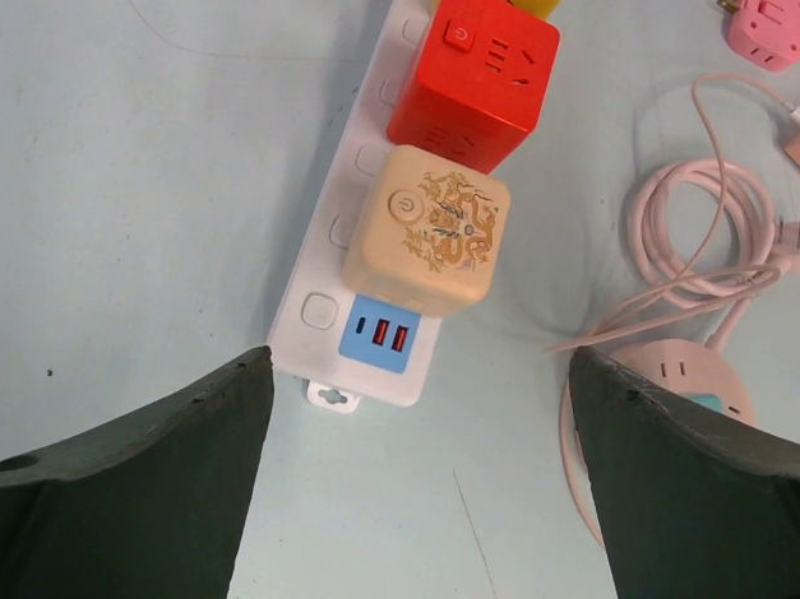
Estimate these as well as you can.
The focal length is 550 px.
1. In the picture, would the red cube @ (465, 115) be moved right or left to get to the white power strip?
left
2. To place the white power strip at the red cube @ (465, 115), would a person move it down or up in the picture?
up
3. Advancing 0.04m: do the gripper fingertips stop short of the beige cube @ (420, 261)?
yes
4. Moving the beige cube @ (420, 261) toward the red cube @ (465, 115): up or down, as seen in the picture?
up
